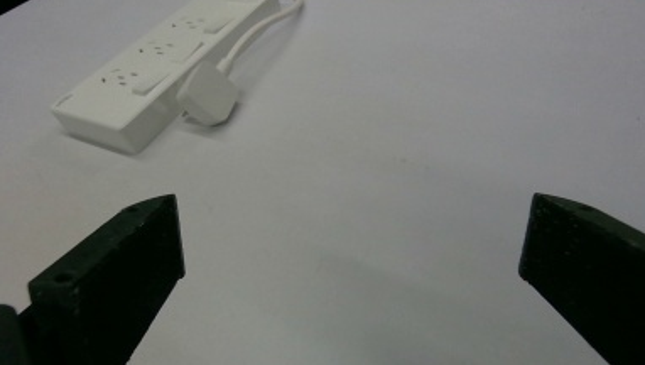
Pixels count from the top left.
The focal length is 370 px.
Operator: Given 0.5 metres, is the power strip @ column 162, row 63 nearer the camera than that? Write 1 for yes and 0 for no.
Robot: 1
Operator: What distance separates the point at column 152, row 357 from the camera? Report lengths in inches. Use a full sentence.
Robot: The point at column 152, row 357 lies at roughly 6.5 inches from the camera.
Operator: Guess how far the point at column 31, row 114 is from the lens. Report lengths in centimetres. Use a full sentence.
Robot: Relative to the camera, the point at column 31, row 114 sits at a depth of 32.2 centimetres.
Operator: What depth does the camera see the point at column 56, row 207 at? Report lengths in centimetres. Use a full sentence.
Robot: The camera is separated from the point at column 56, row 207 by 23.8 centimetres.
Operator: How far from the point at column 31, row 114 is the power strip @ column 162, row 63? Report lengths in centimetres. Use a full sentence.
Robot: The segment joining the power strip @ column 162, row 63 and the point at column 31, row 114 has a length of 14.0 centimetres.
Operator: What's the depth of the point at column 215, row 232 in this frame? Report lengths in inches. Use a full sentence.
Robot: The depth of the point at column 215, row 232 is 8.1 inches.
